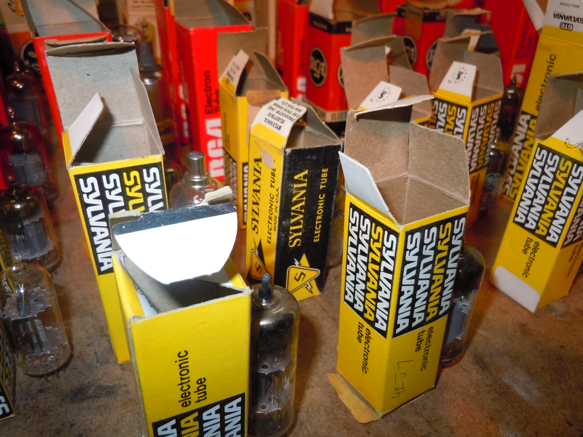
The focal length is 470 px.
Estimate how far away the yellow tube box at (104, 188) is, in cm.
16.6
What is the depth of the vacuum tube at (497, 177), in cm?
29.0
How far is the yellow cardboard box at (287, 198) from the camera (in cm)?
21.0
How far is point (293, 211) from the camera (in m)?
0.196
